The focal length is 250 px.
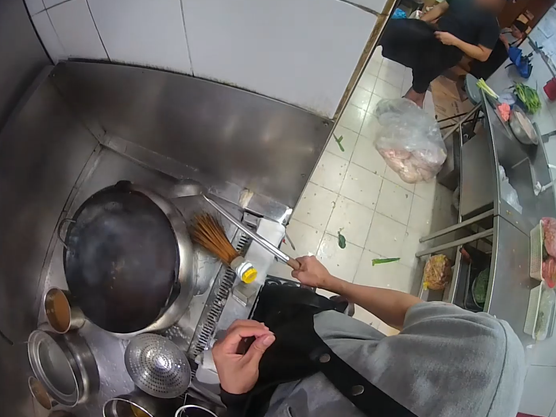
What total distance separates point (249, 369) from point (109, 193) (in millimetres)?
745

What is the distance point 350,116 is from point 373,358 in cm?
214.9

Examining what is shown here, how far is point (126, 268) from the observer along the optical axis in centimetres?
69.1

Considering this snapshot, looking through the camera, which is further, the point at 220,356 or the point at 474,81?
the point at 474,81

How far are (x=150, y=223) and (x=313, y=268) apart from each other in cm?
50.6

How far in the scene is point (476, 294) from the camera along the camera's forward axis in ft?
3.111

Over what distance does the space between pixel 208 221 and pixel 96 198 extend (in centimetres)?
43.9

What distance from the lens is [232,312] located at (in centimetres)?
70.2

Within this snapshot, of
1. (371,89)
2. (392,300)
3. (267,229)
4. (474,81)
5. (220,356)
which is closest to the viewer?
(220,356)

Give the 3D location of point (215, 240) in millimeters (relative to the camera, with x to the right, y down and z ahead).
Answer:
(-203, 102, 770)

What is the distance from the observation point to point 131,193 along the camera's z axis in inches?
28.10

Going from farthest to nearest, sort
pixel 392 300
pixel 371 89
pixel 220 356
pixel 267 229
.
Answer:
pixel 371 89, pixel 267 229, pixel 392 300, pixel 220 356

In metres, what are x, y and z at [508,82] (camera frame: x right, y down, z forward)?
(2.540, -1.441, 1.505)

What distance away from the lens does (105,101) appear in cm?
84.9

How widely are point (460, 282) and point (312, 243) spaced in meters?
0.997

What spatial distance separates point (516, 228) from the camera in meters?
0.819

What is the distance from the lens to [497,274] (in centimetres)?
73.3

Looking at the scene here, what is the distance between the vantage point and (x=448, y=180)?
173.9cm

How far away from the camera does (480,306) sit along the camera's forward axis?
0.908 m

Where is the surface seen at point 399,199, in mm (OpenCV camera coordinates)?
(957, -70, 1759)

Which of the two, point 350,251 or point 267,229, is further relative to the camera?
point 350,251

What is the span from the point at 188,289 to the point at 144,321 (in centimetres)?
20.8

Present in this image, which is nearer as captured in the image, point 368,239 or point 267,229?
point 267,229
